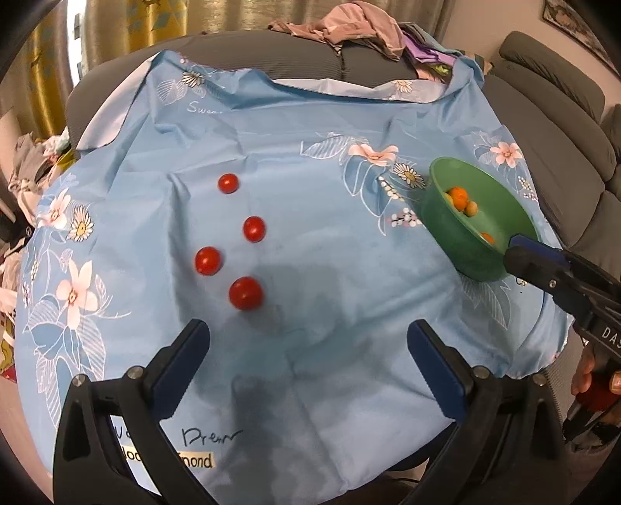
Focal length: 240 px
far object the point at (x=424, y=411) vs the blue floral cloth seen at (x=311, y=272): the blue floral cloth seen at (x=311, y=272)
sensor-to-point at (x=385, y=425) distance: 6 in
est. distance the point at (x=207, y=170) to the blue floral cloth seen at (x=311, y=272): 8 in
